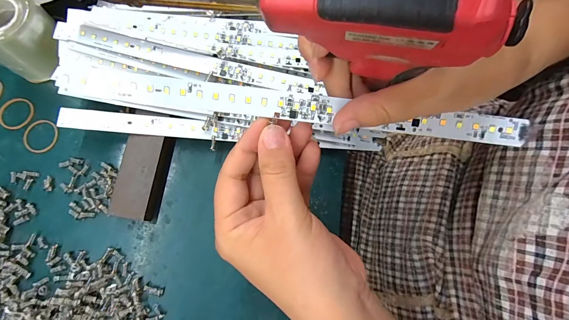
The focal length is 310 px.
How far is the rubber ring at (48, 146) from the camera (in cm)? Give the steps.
Edges: (22, 136), (58, 136)
Actual size ≈ 3.4 cm
Apparent size = 58 − 22 = 36 px
Distance = focal length × actual size / apparent size = 310 × 3.4 / 36 = 29.3 cm
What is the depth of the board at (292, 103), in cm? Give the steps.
Edges: (57, 79), (524, 136)
Actual size ≈ 28.8 cm
Apparent size = √((524 − 57)² + (136 − 79)²) = 470 px
Distance = focal length × actual size / apparent size = 310 × 28.8 / 470 = 19.0 cm
